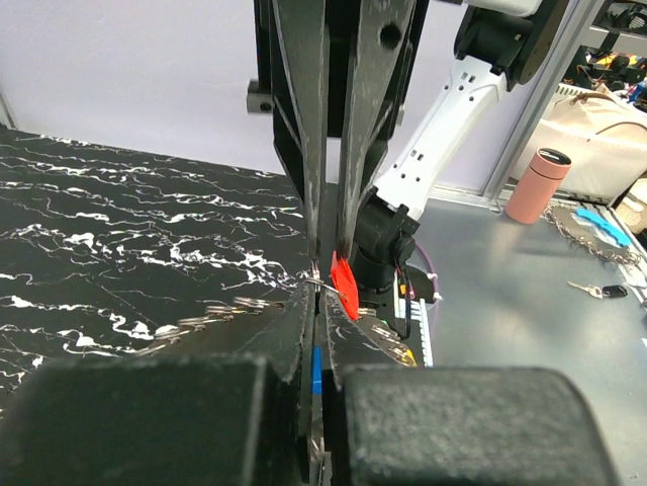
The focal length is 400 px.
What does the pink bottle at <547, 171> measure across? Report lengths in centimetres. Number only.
6.3

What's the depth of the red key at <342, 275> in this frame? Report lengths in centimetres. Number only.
14.6

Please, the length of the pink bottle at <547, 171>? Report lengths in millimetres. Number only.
140

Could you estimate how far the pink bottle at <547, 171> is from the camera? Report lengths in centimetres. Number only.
69.1

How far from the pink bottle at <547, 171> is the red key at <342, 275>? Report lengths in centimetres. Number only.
68.3

